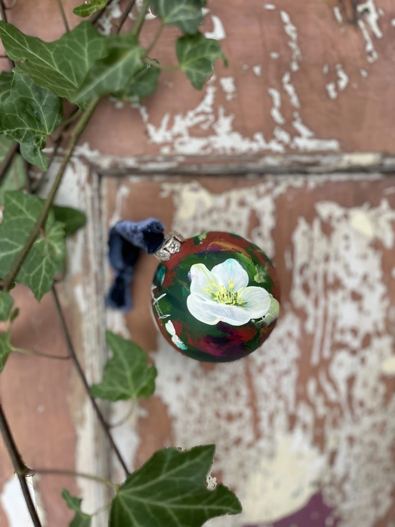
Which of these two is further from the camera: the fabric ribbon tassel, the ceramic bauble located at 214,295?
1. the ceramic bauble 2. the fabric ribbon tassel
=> 2.
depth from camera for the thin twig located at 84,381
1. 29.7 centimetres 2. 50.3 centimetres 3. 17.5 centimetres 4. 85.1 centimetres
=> 1.
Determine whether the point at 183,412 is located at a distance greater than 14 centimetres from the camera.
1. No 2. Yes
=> 2.
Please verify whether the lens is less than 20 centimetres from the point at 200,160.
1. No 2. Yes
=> 1.
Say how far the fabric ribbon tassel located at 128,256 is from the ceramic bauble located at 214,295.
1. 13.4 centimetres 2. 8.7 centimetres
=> 2.
